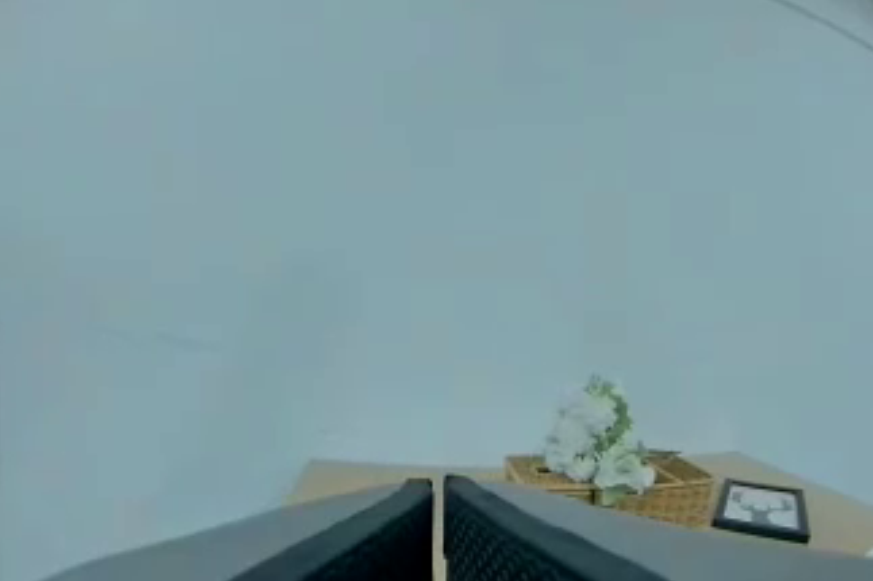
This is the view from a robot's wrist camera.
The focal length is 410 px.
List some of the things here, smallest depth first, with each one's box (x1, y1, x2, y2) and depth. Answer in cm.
1. wicker basket: [505, 451, 716, 527], 47.6 cm
2. white flower bouquet: [543, 376, 657, 505], 48.4 cm

